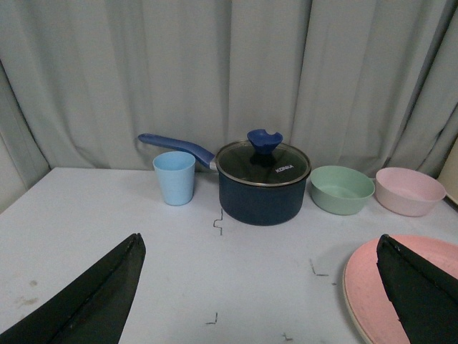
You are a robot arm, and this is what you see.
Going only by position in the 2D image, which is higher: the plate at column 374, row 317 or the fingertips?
The fingertips are higher in the 2D image.
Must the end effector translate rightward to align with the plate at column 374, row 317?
yep
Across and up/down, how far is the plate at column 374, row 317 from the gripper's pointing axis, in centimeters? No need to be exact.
Move the gripper 17 centimeters right and 25 centimeters down.
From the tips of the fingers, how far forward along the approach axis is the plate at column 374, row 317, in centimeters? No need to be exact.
Around 13 centimeters to go.
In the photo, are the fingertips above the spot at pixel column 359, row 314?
Yep.
